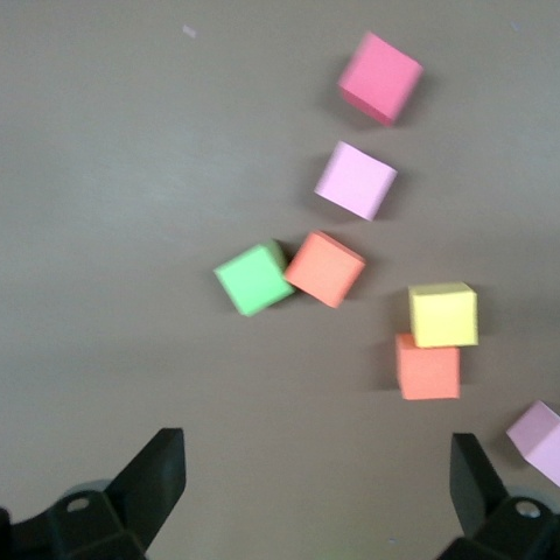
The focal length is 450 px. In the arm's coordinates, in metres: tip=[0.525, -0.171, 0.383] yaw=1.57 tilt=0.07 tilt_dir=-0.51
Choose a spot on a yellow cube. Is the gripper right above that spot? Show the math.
Yellow cube: pixel (442, 308)
Spot straight below the gripper: (348, 289)
Gap right in the picture ≈ 0.103 m
Gap up in the picture ≈ -0.013 m
Picture right, in the arm's axes = (cos(yaw), sin(yaw)) = (cos(1.57), sin(1.57)) = (0.001, 1.000)
Picture up, in the arm's axes = (-sin(yaw), cos(yaw)) = (-1.000, 0.001)
Move = gap right * picture right + gap up * picture up = 0.103 * (0.001, 1.000) + (-0.013) * (-1.000, 0.001) = (0.013, 0.103) m
Target = tip + move = (0.525, -0.171) + (0.013, 0.103) = (0.538, -0.068) m
Length of the move = sqrt(0.013^2 + 0.103^2) = 0.104 m
Lined up (within 0.02 m)? 0.104 >= 0.02, so no
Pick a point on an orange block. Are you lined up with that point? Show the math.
Orange block: pixel (326, 267)
Spot straight below the gripper: (348, 289)
Gap right in the picture ≈ -0.022 m
Gap up in the picture ≈ 0.033 m
Picture right, in the arm's axes = (cos(yaw), sin(yaw)) = (cos(1.57), sin(1.57)) = (0.001, 1.000)
Picture up, in the arm's axes = (-sin(yaw), cos(yaw)) = (-1.000, 0.001)
Move = gap right * picture right + gap up * picture up = -0.022 * (0.001, 1.000) + 0.033 * (-1.000, 0.001) = (-0.033, -0.022) m
Target = tip + move = (0.525, -0.171) + (-0.033, -0.022) = (0.492, -0.193) m
Length of the move = sqrt((-0.033)^2 + (-0.022)^2) = 0.040 m
Lined up (within 0.02 m)? 0.040 >= 0.02, so no
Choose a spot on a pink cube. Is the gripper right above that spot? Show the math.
Pink cube: pixel (380, 76)
Spot straight below the gripper: (348, 289)
Gap right in the picture ≈ 0.039 m
Gap up in the picture ≈ 0.225 m
Picture right, in the arm's axes = (cos(yaw), sin(yaw)) = (cos(1.57), sin(1.57)) = (0.001, 1.000)
Picture up, in the arm's axes = (-sin(yaw), cos(yaw)) = (-1.000, 0.001)
Move = gap right * picture right + gap up * picture up = 0.039 * (0.001, 1.000) + 0.225 * (-1.000, 0.001) = (-0.225, 0.039) m
Target = tip + move = (0.525, -0.171) + (-0.225, 0.039) = (0.300, -0.132) m
Length of the move = sqrt((-0.225)^2 + 0.039^2) = 0.228 m
Lined up (within 0.02 m)? 0.228 >= 0.02, so no
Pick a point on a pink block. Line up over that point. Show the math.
Pink block: pixel (551, 446)
Spot straight below the gripper: (348, 289)
Gap right in the picture ≈ 0.227 m
Gap up in the picture ≈ -0.175 m
Picture right, in the arm's axes = (cos(yaw), sin(yaw)) = (cos(1.57), sin(1.57)) = (0.001, 1.000)
Picture up, in the arm's axes = (-sin(yaw), cos(yaw)) = (-1.000, 0.001)
Move = gap right * picture right + gap up * picture up = 0.227 * (0.001, 1.000) + (-0.175) * (-1.000, 0.001) = (0.175, 0.227) m
Target = tip + move = (0.525, -0.171) + (0.175, 0.227) = (0.700, 0.056) m
Length of the move = sqrt(0.175^2 + 0.227^2) = 0.287 m
Lined up already (within 0.02 m)? 0.287 >= 0.02, so no
